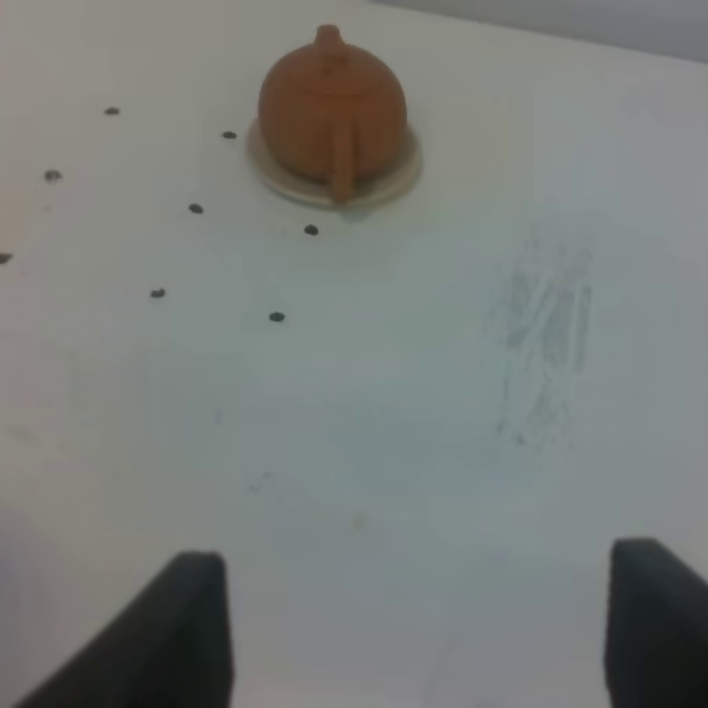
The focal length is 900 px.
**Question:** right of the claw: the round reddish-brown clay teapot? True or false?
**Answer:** False.

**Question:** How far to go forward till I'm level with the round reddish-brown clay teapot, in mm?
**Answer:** Something like 419mm.

